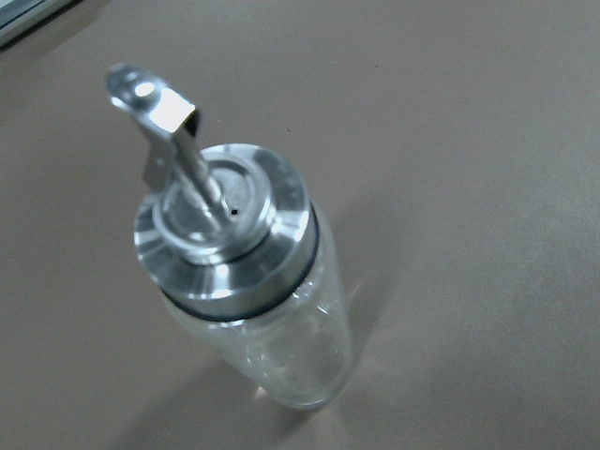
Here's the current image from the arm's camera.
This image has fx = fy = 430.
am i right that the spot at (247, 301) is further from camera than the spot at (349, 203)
nope
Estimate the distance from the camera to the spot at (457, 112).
Its depth is about 0.330 meters.
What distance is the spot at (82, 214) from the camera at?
It's roughly 0.339 meters from the lens.
